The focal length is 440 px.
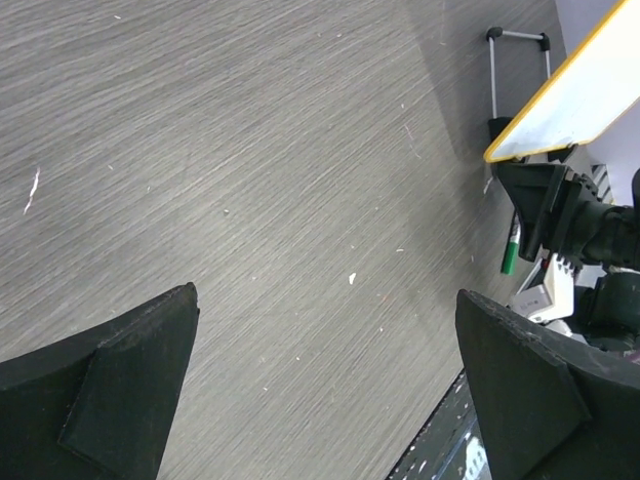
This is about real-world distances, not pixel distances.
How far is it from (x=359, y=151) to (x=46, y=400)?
1.112 ft

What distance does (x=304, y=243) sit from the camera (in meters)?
0.353

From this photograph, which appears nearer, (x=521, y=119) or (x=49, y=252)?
(x=49, y=252)

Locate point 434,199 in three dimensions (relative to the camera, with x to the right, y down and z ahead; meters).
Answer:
(0.118, -0.042, 0.453)

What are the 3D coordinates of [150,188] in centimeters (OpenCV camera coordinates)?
(-10.5, -3.2, 27.8)

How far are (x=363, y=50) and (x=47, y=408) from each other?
375 millimetres

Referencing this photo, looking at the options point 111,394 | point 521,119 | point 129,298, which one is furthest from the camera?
point 521,119

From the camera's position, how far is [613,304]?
19.29 inches

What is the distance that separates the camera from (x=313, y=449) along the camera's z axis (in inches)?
14.45

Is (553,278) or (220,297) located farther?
(553,278)

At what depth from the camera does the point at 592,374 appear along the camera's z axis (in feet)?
0.236

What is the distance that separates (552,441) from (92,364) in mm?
89

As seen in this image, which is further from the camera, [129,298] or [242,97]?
[242,97]

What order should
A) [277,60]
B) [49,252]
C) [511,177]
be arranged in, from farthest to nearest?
[511,177], [277,60], [49,252]

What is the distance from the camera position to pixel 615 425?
2.48 inches

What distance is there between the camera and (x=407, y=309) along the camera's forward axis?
43.4cm

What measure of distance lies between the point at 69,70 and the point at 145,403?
216mm

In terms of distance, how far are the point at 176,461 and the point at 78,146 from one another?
208 millimetres

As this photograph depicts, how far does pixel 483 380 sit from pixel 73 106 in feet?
0.825

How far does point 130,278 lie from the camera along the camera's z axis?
273 mm

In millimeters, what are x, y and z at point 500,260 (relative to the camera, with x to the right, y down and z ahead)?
(222, 25, 538)

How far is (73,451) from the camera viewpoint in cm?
8.0

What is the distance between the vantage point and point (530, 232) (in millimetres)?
444
